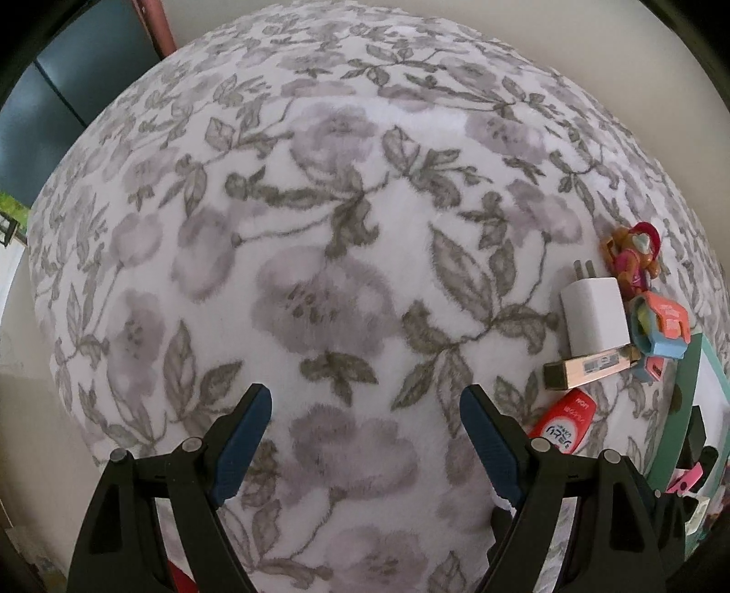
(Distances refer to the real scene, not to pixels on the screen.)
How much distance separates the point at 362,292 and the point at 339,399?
0.055 m

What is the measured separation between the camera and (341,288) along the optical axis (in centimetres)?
14.2

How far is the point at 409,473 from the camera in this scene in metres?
0.122

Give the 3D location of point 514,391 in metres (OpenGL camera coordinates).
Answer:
(0.080, -0.042, -0.131)

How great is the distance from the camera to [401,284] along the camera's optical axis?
0.143 m

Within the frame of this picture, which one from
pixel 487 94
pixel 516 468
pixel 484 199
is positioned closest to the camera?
pixel 516 468

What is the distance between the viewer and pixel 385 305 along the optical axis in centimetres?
14.1

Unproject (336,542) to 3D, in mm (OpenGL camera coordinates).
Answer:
(-15, -122, -113)

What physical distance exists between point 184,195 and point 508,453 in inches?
9.10

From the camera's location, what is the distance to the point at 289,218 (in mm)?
151

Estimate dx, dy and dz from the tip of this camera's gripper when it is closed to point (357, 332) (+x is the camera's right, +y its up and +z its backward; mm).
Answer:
(-3, 26, -7)

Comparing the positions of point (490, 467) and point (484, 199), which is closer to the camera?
point (490, 467)

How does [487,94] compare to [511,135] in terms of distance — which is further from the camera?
[487,94]

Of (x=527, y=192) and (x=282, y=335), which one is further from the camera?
(x=527, y=192)

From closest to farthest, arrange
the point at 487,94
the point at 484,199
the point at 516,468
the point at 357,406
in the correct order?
the point at 516,468 → the point at 357,406 → the point at 484,199 → the point at 487,94

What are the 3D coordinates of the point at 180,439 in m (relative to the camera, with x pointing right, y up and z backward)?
(-0.105, -0.072, -0.124)

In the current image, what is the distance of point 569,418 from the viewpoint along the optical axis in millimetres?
110

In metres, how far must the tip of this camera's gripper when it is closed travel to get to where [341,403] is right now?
0.013

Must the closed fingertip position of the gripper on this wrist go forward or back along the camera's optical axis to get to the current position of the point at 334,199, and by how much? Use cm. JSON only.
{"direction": "forward", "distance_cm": 2.3}

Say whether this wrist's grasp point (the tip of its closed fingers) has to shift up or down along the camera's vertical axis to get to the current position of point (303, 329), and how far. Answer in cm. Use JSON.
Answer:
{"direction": "up", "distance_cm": 2.7}

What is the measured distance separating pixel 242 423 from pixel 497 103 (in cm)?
29.9

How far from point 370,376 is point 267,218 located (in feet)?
0.348

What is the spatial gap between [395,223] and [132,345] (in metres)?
0.182

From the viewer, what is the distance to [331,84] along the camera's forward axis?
18.4 cm

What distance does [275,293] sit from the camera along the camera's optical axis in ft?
0.464

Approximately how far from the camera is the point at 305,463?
0.123m

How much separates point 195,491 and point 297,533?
0.097 metres
